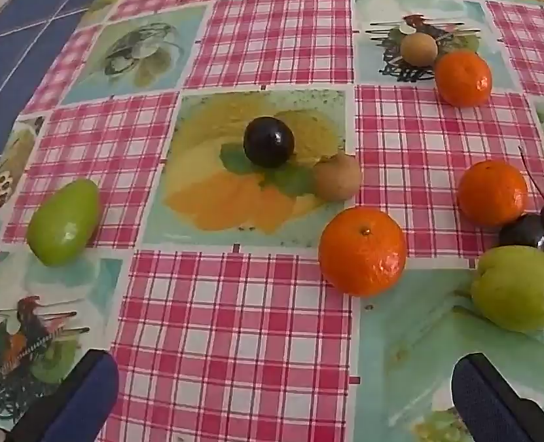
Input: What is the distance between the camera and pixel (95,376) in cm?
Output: 8.8
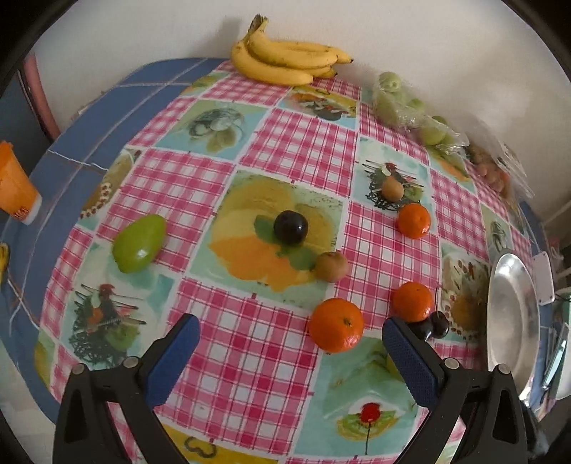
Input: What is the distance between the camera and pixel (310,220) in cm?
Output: 20.2
